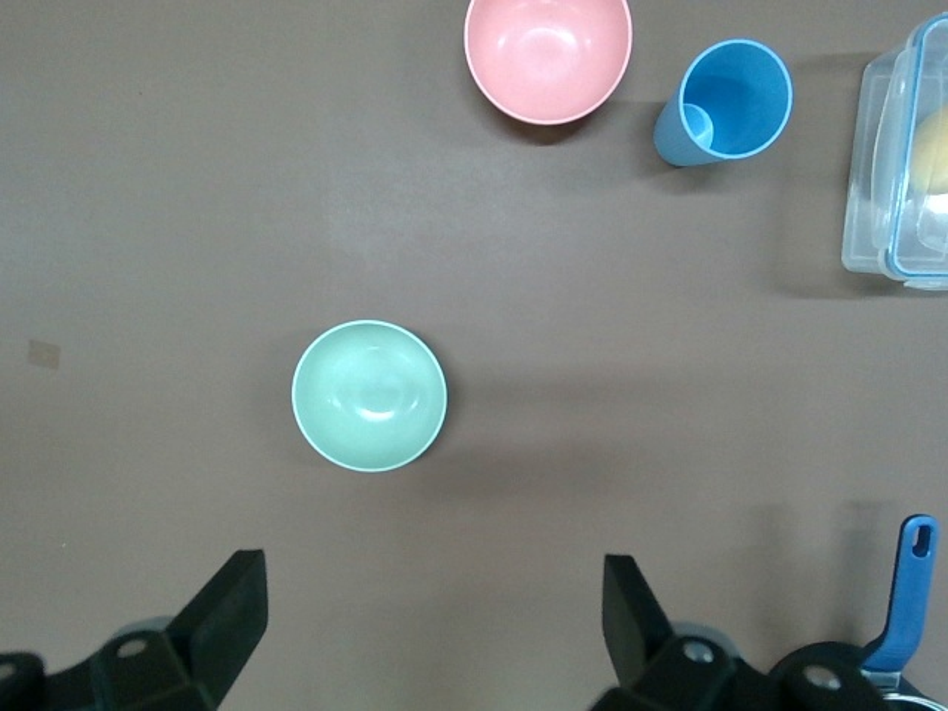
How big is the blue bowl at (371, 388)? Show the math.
Actual span ≈ 13.8 cm
Edges: (292, 396), (446, 396)
Span in pixels = 446 − 292 = 154 px
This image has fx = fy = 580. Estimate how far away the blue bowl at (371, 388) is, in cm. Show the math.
Distance = focal length × actual span / span in pixels = 580 × 13.8 / 154 = 52.0 cm
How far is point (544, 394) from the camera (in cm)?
55.5
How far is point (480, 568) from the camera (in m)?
0.576
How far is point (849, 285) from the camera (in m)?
0.543
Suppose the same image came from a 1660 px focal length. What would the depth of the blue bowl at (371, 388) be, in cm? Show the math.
Distance = focal length × actual span / span in pixels = 1660 × 13.8 / 154 = 148.8 cm
